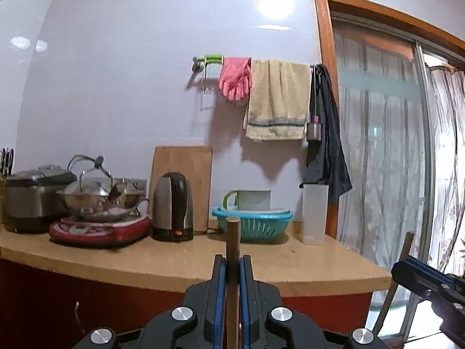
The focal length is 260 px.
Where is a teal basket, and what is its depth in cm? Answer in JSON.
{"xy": [254, 223], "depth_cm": 83.8}
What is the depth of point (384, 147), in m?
1.330
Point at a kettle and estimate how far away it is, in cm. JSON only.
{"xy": [172, 208], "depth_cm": 82.5}
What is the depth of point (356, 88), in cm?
132.1
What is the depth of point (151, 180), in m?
1.082
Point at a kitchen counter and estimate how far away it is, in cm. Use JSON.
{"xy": [275, 261], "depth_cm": 68.7}
